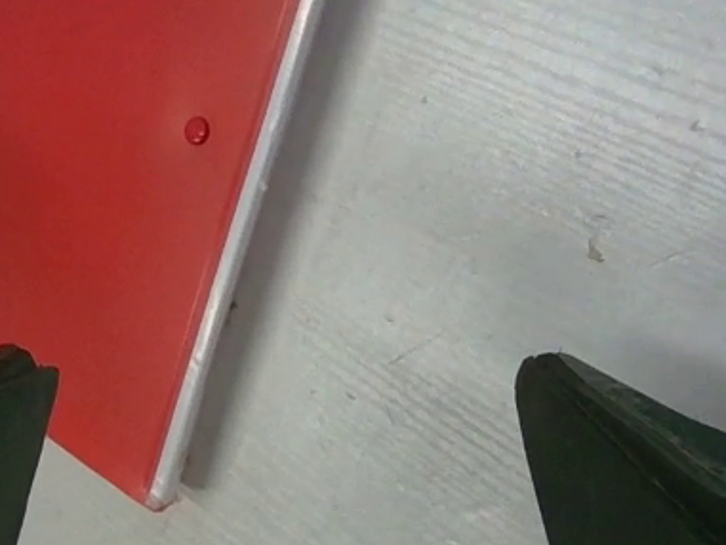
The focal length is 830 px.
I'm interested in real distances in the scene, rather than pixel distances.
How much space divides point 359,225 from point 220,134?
1.86 inches

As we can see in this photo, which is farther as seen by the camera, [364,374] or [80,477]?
[80,477]

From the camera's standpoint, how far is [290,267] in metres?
0.245

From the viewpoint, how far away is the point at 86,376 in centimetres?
26.5

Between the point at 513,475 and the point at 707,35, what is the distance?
0.116 meters

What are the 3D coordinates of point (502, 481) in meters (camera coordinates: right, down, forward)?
(0.036, 0.054, 0.219)

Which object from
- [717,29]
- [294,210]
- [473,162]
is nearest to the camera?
[717,29]

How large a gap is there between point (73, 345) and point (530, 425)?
0.173m

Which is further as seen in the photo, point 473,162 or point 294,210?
point 294,210

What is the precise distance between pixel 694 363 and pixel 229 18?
150 mm

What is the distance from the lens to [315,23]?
22.4cm

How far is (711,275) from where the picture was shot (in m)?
0.194

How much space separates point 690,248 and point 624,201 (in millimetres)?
18

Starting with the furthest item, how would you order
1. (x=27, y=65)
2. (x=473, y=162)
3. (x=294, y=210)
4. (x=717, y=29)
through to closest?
(x=27, y=65)
(x=294, y=210)
(x=473, y=162)
(x=717, y=29)

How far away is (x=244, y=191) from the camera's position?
0.229 metres

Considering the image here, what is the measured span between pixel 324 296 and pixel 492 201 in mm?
56

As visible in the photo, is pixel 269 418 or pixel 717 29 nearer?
pixel 717 29

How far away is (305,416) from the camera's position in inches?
9.63

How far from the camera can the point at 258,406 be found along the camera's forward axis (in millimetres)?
253

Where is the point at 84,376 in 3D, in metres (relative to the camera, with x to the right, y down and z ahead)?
(-0.092, 0.034, 0.266)

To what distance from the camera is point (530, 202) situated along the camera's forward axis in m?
0.212

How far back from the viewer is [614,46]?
20.0cm

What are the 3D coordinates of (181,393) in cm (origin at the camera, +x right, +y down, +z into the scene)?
(-5.4, 3.6, 24.4)
